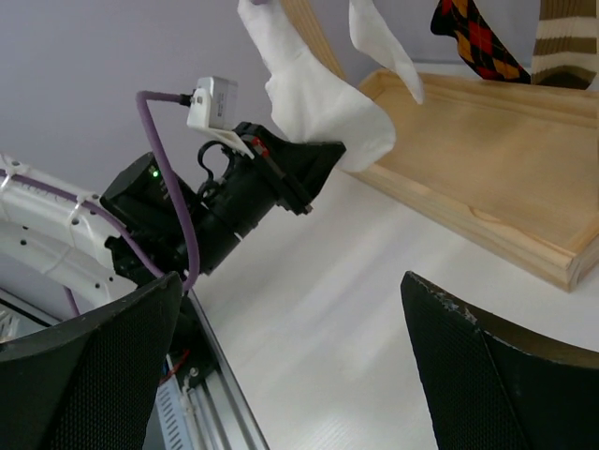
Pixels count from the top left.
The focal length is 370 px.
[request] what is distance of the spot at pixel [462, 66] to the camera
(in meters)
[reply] Depth: 0.742 meters.
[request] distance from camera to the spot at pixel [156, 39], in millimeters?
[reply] Somewhere near 694 millimeters.
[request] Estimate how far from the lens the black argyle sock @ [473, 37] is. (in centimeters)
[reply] About 54.5 centimeters.
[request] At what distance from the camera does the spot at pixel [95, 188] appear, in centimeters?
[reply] Close to 74.8 centimeters.
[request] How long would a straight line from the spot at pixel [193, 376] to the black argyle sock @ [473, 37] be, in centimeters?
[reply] Straight line: 66.5 centimeters.
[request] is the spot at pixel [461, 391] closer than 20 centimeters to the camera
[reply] Yes
